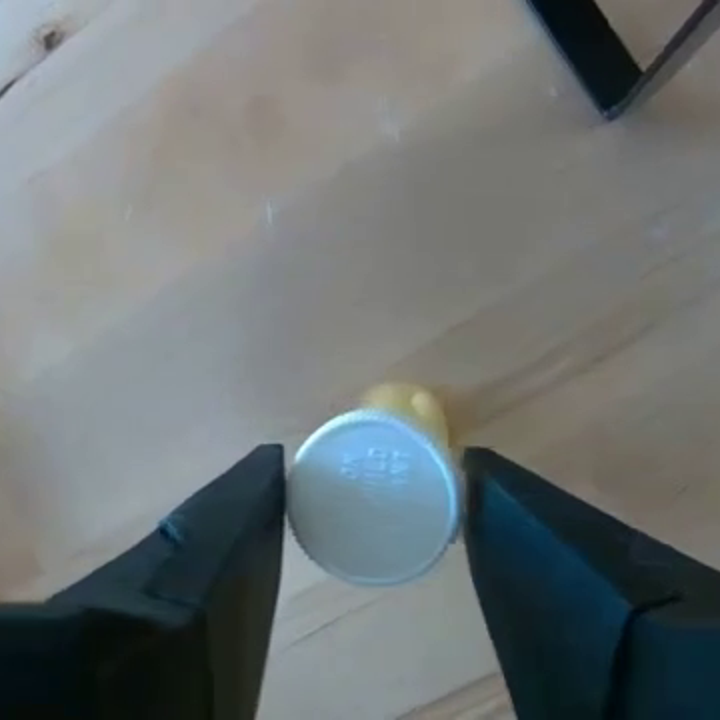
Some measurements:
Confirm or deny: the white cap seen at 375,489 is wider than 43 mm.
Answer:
No.
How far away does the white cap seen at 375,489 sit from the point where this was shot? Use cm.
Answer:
9.5
